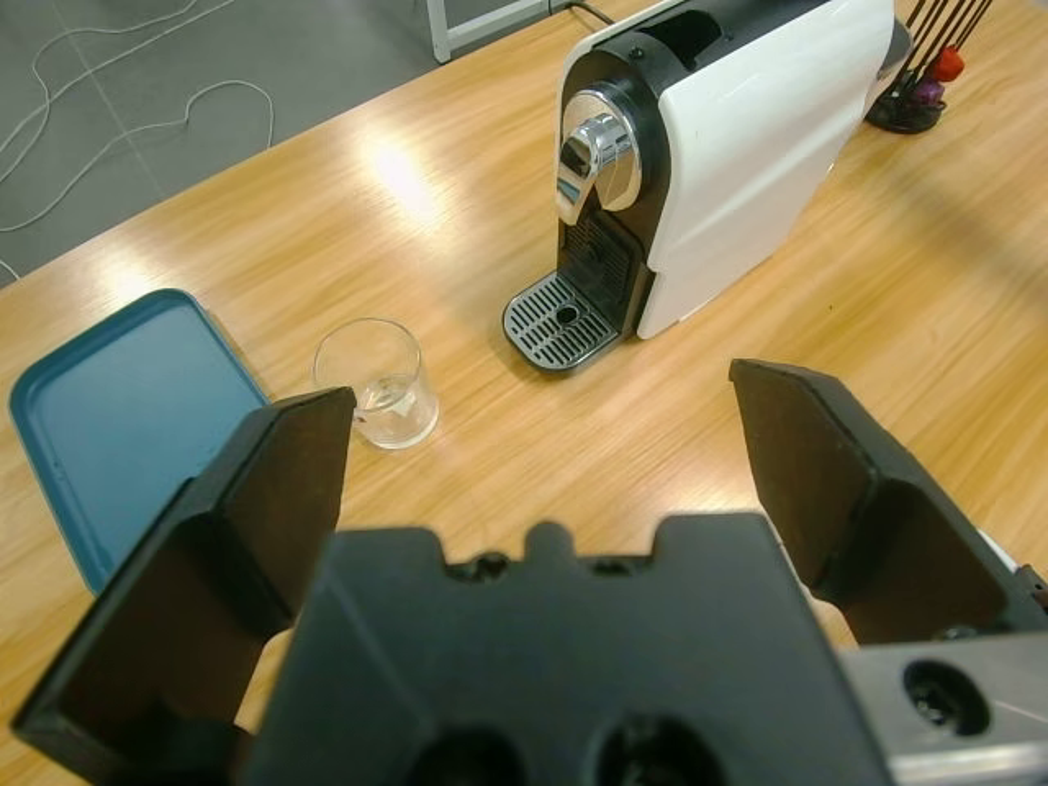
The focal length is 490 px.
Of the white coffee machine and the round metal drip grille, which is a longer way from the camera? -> the round metal drip grille
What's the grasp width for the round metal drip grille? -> approx. 83mm
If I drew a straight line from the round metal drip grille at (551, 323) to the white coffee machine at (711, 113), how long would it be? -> approx. 192mm
